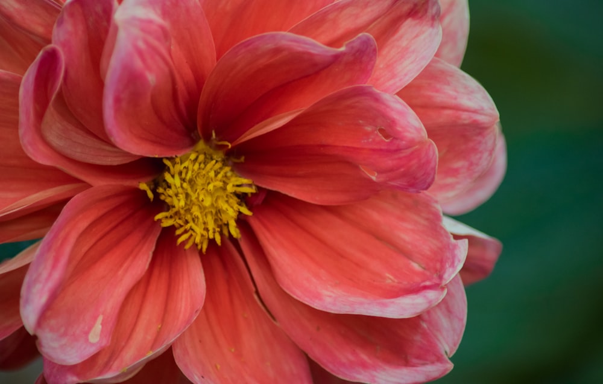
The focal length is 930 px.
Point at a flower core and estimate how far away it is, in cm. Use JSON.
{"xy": [201, 195], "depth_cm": 16.7}
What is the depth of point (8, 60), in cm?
15.2
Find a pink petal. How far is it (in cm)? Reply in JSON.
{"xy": [360, 253], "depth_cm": 16.6}
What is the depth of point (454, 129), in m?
0.172
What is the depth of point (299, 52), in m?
0.146
